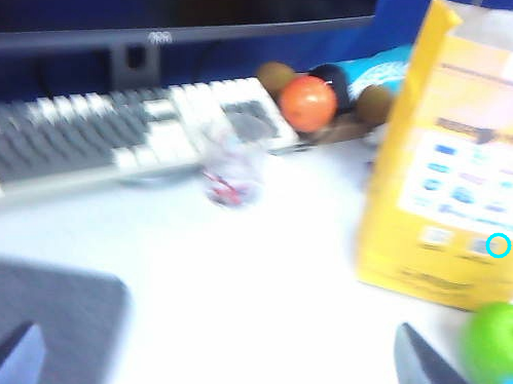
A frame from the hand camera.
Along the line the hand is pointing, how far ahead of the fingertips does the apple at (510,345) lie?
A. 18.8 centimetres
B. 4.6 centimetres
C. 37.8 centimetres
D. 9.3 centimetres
A
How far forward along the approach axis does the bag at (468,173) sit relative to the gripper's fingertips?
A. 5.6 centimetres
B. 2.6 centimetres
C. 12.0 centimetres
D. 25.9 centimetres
D
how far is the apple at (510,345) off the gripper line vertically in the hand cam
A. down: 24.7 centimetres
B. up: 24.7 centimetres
A
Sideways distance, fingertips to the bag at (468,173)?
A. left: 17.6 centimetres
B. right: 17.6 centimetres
B
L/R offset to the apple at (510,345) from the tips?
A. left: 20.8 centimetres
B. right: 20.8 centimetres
B
